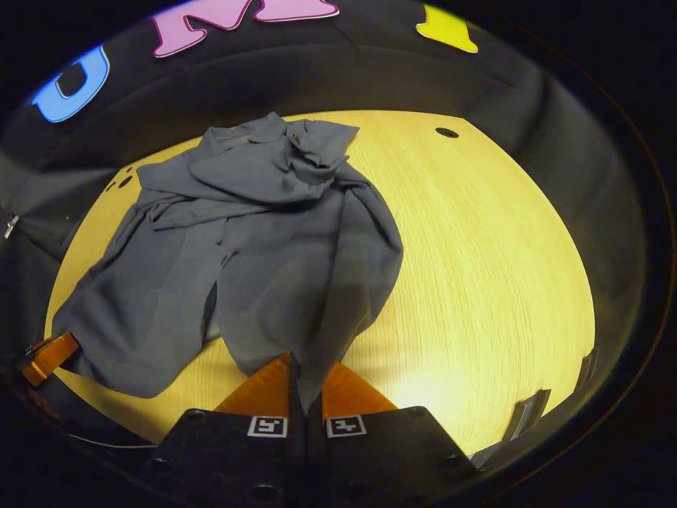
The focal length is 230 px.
Q1. Tell me the distance from the viewpoint to the table seen at (482, 282).
A1. 21.4 cm

Q2. How much distance separates the camera from pixel (246, 229)?
A2. 26.1 cm

Q3. How far back from the lens is pixel (415, 258)?
A3. 23.7 cm

Q4. Measure the table seen at (482, 282) to pixel (415, 258), straight line.
A4. 8.5 cm

Q5. does pixel (283, 402) exceed 5 cm in distance from the camera
Reply YES or NO.
A5. YES

Q6. ok so pixel (488, 205) and pixel (269, 111), which one is further away from the camera in this shot
A6. pixel (269, 111)

Q7. Is pixel (383, 114) in excess of 77 cm from the lens? Reply YES or NO.
A7. NO

Q8. Length of the straight line joining pixel (488, 205) and pixel (283, 402)?
A8. 35.3 cm

